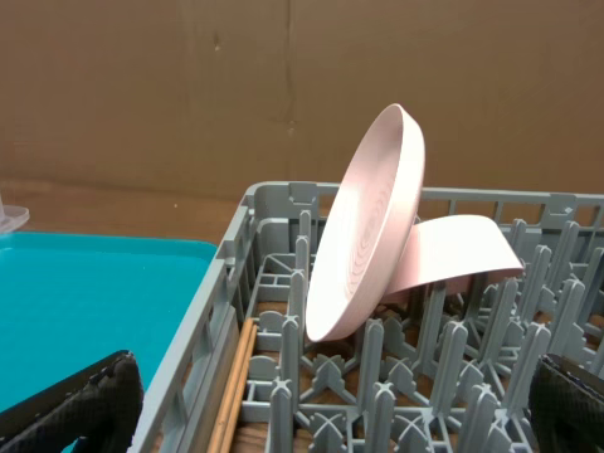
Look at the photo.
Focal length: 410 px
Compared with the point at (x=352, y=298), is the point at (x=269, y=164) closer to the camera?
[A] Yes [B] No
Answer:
[B]
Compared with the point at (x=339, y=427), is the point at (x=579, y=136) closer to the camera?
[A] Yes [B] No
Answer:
[B]
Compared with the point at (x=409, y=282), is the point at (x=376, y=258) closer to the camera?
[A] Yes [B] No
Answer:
[A]
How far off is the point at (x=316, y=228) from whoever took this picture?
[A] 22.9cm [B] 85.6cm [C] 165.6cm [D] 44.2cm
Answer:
[D]
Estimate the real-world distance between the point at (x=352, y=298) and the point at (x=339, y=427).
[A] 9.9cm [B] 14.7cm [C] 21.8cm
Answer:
[A]
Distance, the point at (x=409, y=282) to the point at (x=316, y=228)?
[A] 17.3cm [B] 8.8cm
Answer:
[A]
